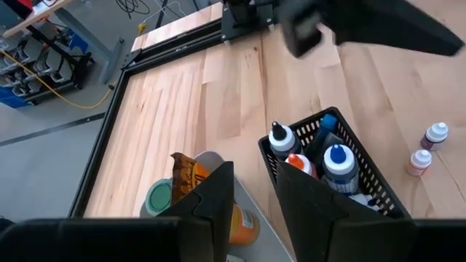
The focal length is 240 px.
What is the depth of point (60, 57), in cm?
254.9
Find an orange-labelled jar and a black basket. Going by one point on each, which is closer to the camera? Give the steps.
Orange-labelled jar: at (245, 228), depth ≈ 28.0 cm
Black basket: at (374, 186), depth ≈ 25.1 cm
Compare the depths: 25.1 < 28.0
Closer to the camera: black basket
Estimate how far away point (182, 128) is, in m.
0.479
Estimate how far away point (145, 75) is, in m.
0.637
